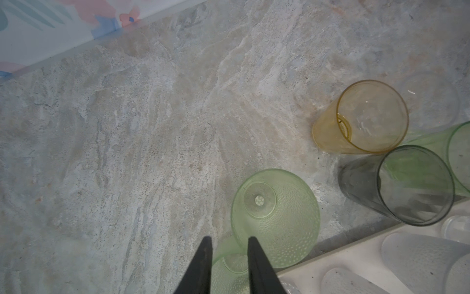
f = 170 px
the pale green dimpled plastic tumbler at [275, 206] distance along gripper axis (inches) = 1.9
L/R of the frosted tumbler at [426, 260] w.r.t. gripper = right
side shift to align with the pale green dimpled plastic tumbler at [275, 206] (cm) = right 4.0
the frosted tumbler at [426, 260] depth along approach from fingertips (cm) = 3.9
